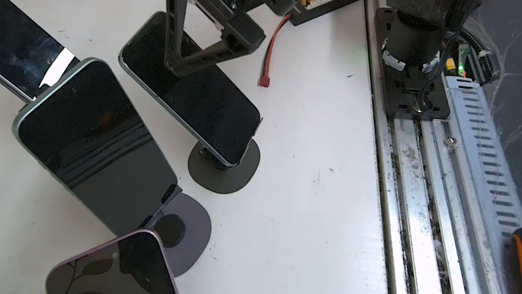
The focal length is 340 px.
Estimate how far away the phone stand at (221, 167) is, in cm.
39.3
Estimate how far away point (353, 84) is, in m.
0.44
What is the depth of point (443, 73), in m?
0.43
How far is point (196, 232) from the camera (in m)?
0.35
